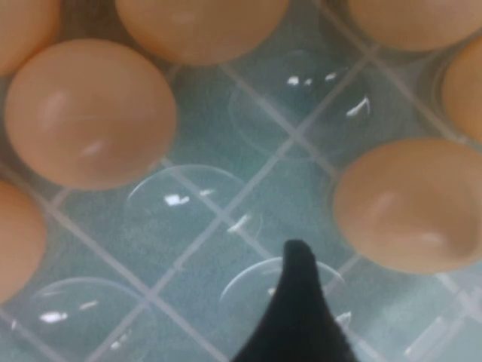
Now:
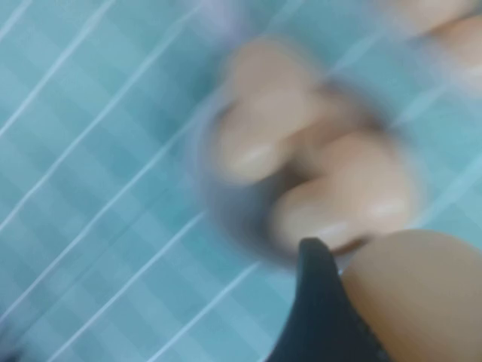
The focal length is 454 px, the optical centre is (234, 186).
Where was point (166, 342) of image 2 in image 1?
out of view
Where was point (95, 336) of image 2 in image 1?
out of view
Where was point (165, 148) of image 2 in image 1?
out of view
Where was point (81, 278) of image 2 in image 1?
out of view
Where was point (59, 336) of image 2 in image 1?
out of view
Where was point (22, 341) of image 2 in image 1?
out of view
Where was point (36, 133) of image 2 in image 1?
out of view
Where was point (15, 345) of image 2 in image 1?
out of view
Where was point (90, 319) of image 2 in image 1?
out of view
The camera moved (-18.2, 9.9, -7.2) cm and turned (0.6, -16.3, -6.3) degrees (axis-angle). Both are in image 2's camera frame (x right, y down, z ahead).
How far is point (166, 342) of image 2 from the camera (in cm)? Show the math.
Match in image 1: out of view, so can't triangulate
Estimated depth ≈ 31.4 cm
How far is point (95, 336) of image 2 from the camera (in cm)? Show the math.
Match in image 1: out of view, so can't triangulate
Estimated depth ≈ 32.7 cm
